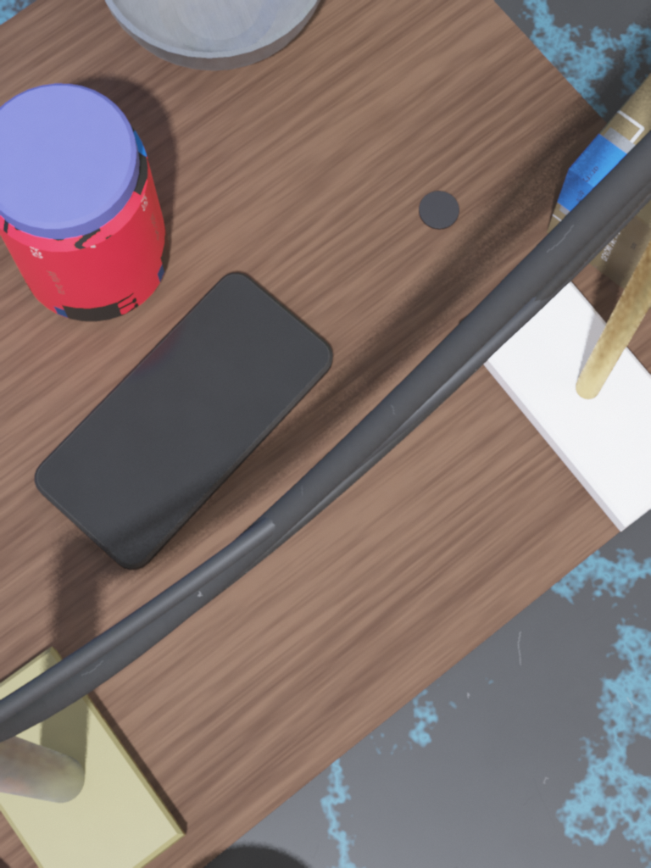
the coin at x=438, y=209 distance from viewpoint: 0.757 m
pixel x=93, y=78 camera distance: 0.779 m
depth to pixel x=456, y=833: 0.680 m
